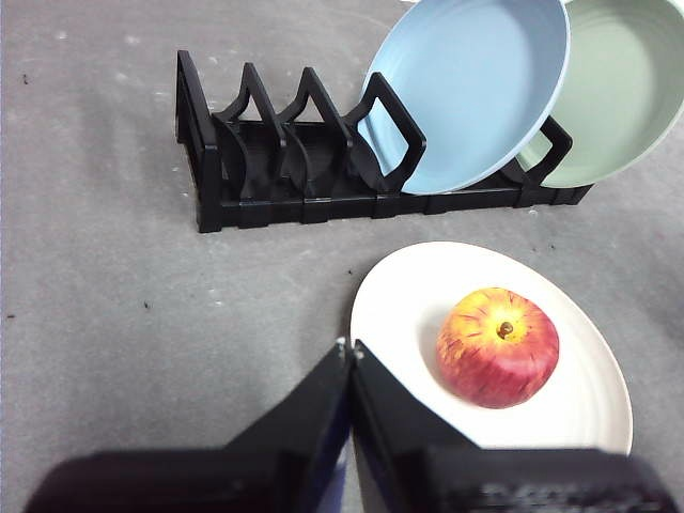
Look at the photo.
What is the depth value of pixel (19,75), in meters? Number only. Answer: 0.424
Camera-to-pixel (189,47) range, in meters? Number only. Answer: 0.530
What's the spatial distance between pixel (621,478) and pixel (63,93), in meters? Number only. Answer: 0.493
